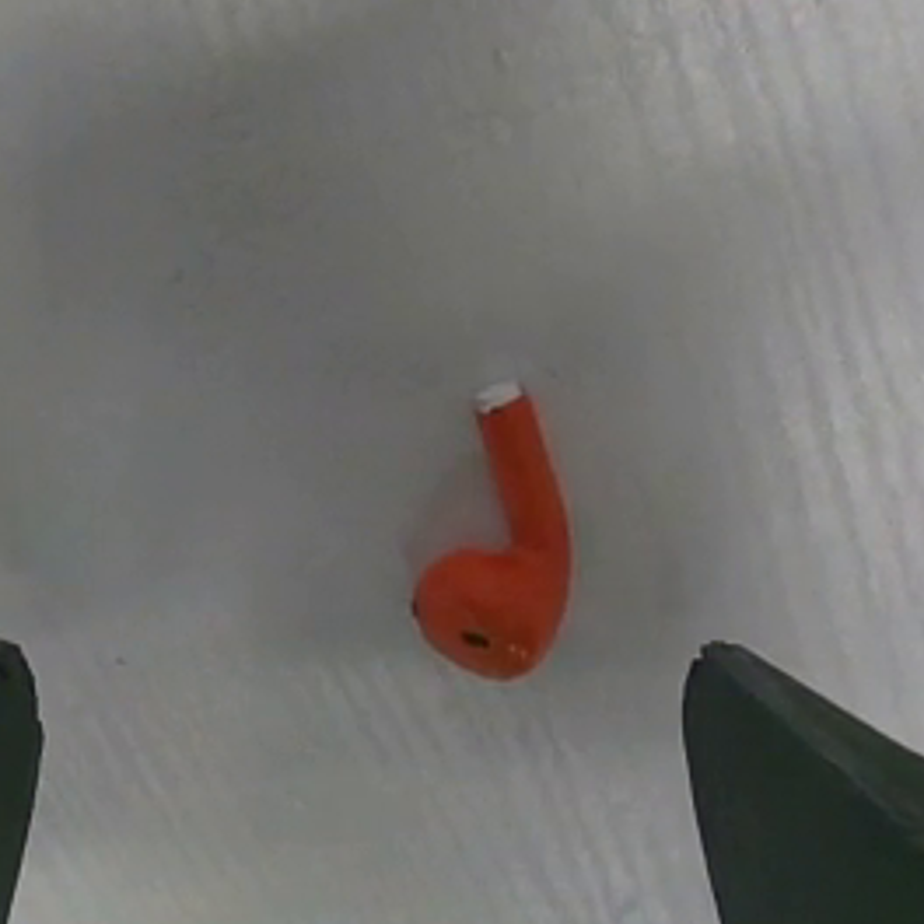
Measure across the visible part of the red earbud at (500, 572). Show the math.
Physical size: about 2.7 cm
Edges: (466, 671), (545, 442)
Size in pixels = sqrt((545 - 466)^2 + (671 - 442)^2) = 242 px
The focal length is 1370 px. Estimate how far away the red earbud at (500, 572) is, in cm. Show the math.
Distance = focal length * physical size / size in pixels = 1370 * 2.7 / 242 = 15.3 cm
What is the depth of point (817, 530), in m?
0.153
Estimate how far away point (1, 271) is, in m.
0.147
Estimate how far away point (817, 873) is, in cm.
10.7
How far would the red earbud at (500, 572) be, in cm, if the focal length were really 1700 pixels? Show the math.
Distance = focal length * physical size / size in pixels = 1700 * 2.7 / 242 = 19.0 cm
